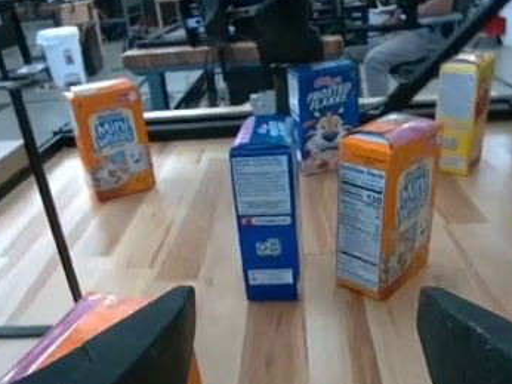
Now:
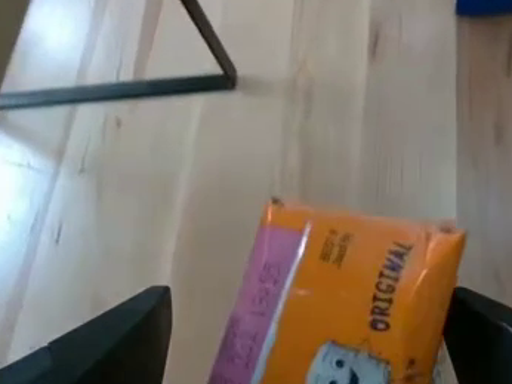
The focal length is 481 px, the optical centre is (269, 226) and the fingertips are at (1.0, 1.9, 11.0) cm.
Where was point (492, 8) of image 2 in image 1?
[267, 295]
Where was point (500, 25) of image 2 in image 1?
[274, 307]
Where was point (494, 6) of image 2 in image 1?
[268, 294]
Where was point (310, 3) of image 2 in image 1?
[155, 289]
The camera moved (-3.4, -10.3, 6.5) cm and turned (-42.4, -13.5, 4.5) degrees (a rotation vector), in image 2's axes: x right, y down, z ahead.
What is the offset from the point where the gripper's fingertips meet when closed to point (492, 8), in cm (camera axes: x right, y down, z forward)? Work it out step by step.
Match in image 1: (267, 295)
Lens distortion: small
Corrected for the turn = (267, 295) rotated by (42.4, 13.5, -4.5) degrees = (390, -113)
Parallax in y = -113 - 8 = -121 px
Pixels from centre = -113 - 226 = -339 px
Depth = (focal length × move down - pixels from centre × move ahead) / parallax = (481 × (-10.3) - (-339) × 6.5) / (-121) = (-4954.3 - (-2203.5)) / (-121) = -2750.8 / (-121) = 22.7 cm
Right of the camera = (x - centre x) × depth / focal length = (492 - 269) × 22.7 / 481 = 10.5 cm
Down from the camera = (y - centre y) × depth / focal length = (8 - 226) × 22.7 / 481 = -10.3 cm
Offset = (right, down, depth) - fingertips = (10.5, -10.3, 22.7) - (1.0, 1.9, 11.0) = (9.5, -12.2, 11.7) cm
Between the fingers? no
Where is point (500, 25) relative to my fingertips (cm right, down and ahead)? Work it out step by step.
Match in image 1: (274, 307)
Lens distortion: small
Corrected for the turn = (274, 307) rotated by (42.4, 13.5, -4.5) degrees = (398, -97)
Parallax in y = -97 - 25 = -122 px
Pixels from centre = -97 - 226 = -323 px
Depth = (focal length × move down - pixels from centre × move ahead) / parallax = (481 × (-10.3) - (-323) × 6.5) / (-122) = (-4954.3 - (-2099.5)) / (-122) = -2854.8 / (-122) = 23.4 cm
Right of the camera ≈ 11.4 cm
Down from the camera ≈ -9.9 cm
Offset = (right, down, depth) - fingertips = (11.4, -9.9, 23.4) - (1.0, 1.9, 11.0) = (10.4, -11.8, 12.4) cm
Between the fingers? no
